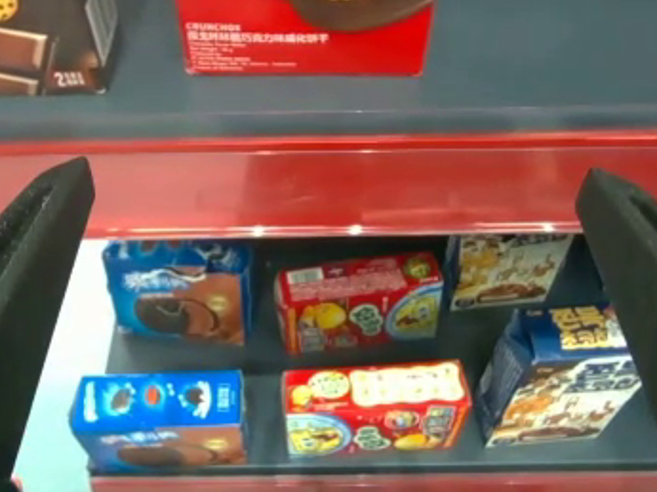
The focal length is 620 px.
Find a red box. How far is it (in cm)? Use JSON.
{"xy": [368, 407], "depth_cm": 48.1}
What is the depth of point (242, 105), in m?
0.232
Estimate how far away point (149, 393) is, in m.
0.493
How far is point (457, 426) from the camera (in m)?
0.500
